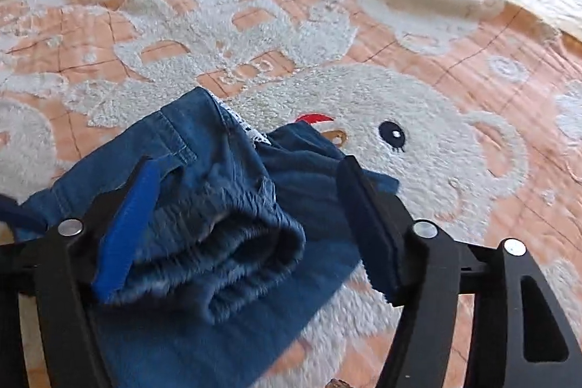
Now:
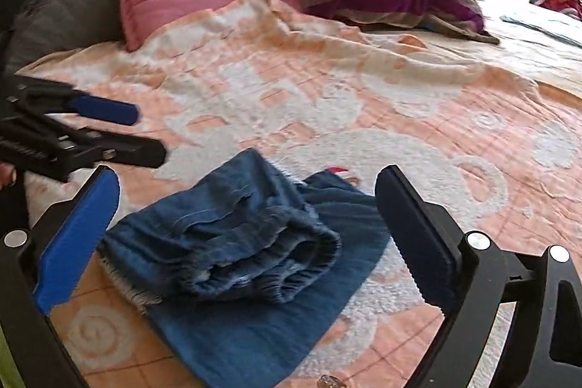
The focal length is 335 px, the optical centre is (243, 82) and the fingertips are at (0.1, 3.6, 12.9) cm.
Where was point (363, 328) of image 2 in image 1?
[326, 356]
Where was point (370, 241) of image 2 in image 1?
[344, 236]
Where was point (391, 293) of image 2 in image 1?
[371, 307]
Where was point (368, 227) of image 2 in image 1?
[342, 216]
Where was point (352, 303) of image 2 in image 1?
[317, 321]
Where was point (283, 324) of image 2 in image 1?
[216, 350]
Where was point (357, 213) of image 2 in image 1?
[333, 193]
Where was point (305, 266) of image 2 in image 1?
[252, 270]
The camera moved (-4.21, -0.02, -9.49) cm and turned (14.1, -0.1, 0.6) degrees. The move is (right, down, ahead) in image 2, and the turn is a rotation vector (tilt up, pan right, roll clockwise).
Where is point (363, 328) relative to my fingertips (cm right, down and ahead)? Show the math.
Same point in image 1: (326, 356)
Lens distortion: too large to triangulate
Estimated depth ≈ 19.4 cm
Right of the camera ≈ 9.3 cm
Down from the camera ≈ 19.0 cm
Offset = (right, down, depth) - fingertips = (9.3, 19.0, 19.4) - (0.1, 3.6, 12.9) = (9.2, 15.4, 6.5) cm
Is that point where the fingertips would close? no
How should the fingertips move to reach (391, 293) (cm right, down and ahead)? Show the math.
Same point in image 1: (371, 307)
Lens distortion: large, but it has little effect on this depth
Without the rotation = (371, 307) rotated by (-14.1, 0.1, -0.6) degrees = (406, 452)
Parallax in y = 452 - 293 = 159 px
Pixels from centre = 452 - 82 = 370 px
Depth = (focal length * move down - pixels from centre * move ahead) / parallax = (335 * (-0.02) - 370 * (-9.49)) / 159 = (-6.7 - (-3511.3)) / 159 = 3504.6 / 159 = 22.0 cm
Right of the camera ≈ 12.5 cm
Down from the camera ≈ 17.7 cm
Offset = (right, down, depth) - fingertips = (12.5, 17.7, 22.0) - (0.1, 3.6, 12.9) = (12.4, 14.1, 9.1) cm
Is that point where the fingertips would close? no
